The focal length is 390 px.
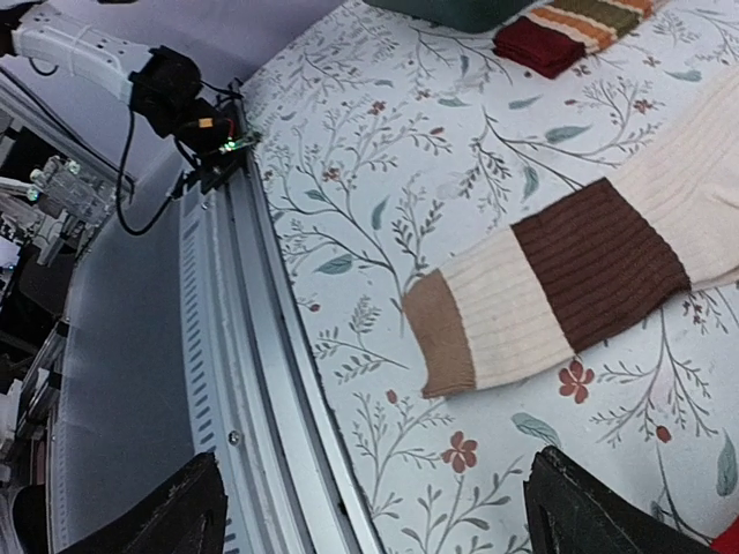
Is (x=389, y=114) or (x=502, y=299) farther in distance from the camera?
(x=389, y=114)

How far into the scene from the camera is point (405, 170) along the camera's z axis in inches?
10.88

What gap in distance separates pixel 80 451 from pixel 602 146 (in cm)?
62.1

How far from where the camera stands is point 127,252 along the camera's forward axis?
53.0 centimetres

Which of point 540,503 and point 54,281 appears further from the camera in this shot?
point 54,281

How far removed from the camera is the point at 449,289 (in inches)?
7.96

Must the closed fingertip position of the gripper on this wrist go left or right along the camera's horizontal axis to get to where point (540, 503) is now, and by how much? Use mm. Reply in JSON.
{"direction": "right", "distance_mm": 43}

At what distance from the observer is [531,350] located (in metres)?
0.17

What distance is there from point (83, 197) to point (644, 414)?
0.99 metres

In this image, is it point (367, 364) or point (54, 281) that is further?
point (54, 281)

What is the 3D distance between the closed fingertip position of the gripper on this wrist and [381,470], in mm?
105

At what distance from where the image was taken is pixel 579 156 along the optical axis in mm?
205

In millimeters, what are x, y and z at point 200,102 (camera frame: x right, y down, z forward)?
(-217, -218, 435)

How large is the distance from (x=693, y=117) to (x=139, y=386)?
51.2cm

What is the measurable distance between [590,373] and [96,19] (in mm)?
799

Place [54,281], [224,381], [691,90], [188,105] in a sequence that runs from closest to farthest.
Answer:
[691,90] → [224,381] → [188,105] → [54,281]

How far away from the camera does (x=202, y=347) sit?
1.015ft

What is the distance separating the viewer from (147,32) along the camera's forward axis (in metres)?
0.51

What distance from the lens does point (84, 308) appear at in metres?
0.56

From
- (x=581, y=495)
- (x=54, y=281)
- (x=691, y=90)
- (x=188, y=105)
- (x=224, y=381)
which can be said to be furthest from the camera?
(x=54, y=281)

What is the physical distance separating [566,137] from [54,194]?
961 millimetres

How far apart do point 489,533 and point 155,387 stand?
31.6cm

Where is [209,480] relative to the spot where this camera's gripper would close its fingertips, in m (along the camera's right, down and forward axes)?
(-0.043, 0.001, -0.007)

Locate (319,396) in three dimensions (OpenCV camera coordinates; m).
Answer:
(-0.032, 0.073, 0.228)

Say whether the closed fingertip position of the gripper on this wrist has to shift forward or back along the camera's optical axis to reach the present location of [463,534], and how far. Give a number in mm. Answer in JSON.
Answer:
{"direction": "forward", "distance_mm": 57}

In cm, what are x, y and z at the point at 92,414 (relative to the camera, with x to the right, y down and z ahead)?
(-35.1, 17.7, 38.8)

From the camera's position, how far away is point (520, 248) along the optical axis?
0.634ft
